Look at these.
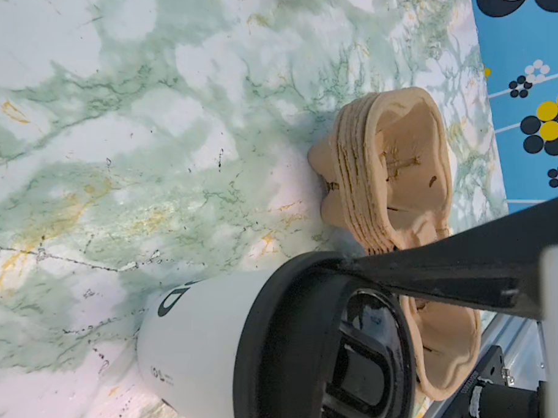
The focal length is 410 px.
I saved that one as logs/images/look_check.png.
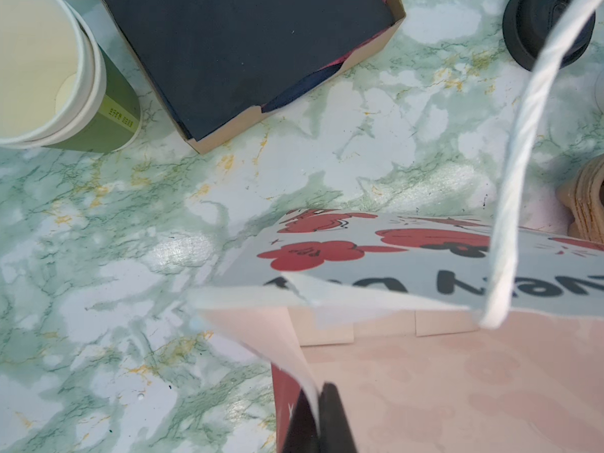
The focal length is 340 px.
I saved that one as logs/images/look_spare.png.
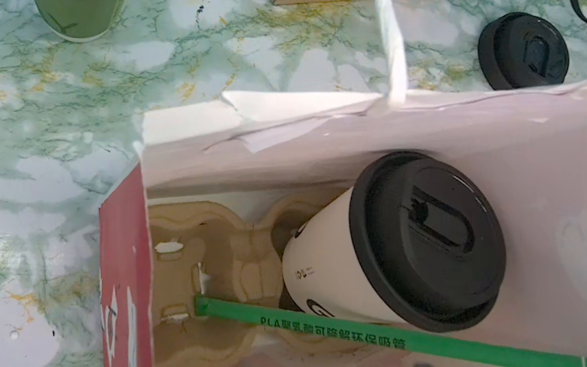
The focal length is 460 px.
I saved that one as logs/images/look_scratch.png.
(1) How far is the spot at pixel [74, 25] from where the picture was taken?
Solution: Around 29.9 centimetres.
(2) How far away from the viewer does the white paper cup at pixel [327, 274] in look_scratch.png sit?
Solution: Around 28.9 centimetres.
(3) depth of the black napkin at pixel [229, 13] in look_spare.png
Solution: Around 26.6 centimetres.
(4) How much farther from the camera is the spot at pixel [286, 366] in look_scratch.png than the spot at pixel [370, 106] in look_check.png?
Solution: 5.5 centimetres.
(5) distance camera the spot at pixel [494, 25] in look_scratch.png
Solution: Around 52.3 centimetres.
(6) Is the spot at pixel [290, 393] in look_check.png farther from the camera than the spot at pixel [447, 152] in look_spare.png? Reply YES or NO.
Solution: NO.
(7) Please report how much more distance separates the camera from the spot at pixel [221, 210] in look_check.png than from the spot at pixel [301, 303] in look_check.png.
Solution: Around 11.9 centimetres.
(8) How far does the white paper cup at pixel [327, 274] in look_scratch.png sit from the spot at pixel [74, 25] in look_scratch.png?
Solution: Around 23.3 centimetres.
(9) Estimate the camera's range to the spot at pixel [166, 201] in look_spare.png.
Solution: Around 31.4 centimetres.
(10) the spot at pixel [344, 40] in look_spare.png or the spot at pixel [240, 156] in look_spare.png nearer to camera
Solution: The spot at pixel [344, 40] in look_spare.png.
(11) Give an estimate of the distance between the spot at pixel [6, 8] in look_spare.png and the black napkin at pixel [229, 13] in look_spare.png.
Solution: Around 14.0 centimetres.
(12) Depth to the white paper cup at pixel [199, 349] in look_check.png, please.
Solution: Around 16.2 centimetres.
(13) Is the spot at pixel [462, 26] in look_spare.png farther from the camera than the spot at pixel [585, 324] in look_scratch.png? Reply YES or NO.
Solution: YES.
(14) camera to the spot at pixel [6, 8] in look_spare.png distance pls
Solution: Around 19.2 centimetres.
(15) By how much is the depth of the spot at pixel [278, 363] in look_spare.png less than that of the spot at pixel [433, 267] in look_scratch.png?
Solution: 16.0 centimetres.
